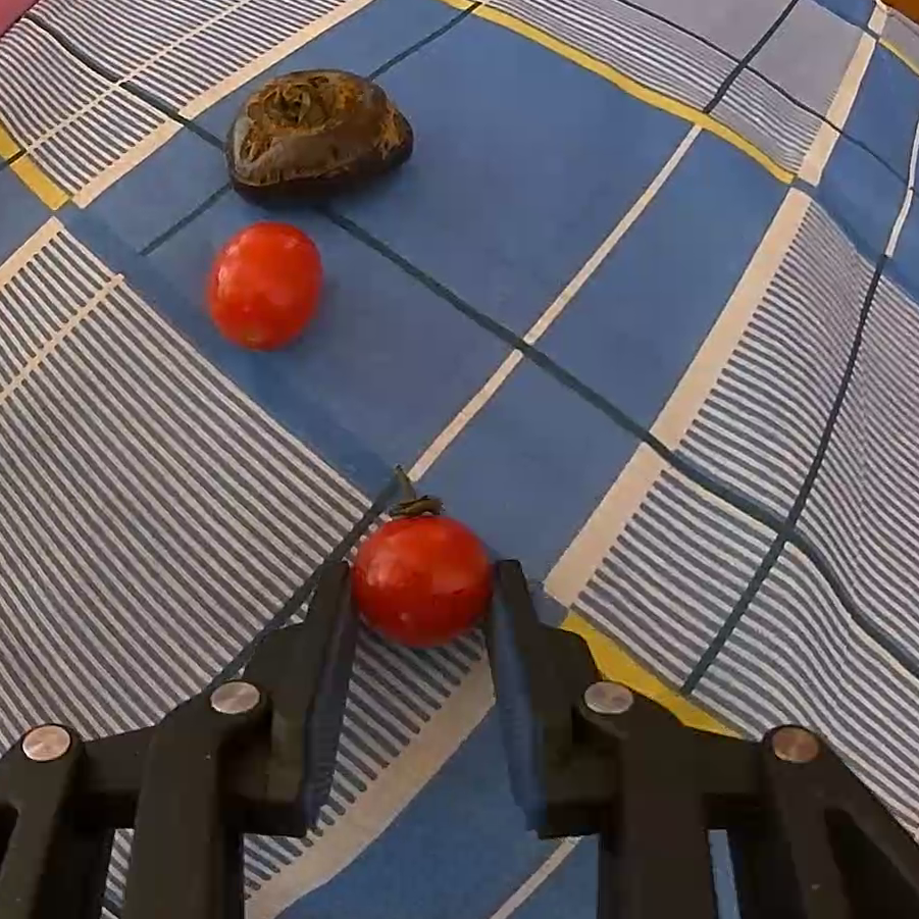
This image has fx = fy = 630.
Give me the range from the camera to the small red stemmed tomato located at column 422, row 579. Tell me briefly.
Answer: Depth: 10.6 centimetres.
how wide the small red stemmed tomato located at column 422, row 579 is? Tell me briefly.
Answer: Around 2.6 centimetres across.
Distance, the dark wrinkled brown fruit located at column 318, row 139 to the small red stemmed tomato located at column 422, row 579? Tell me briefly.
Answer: I get 10.8 centimetres.
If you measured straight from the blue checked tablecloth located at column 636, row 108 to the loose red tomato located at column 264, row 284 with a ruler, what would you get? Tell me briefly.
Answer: 13.5 centimetres
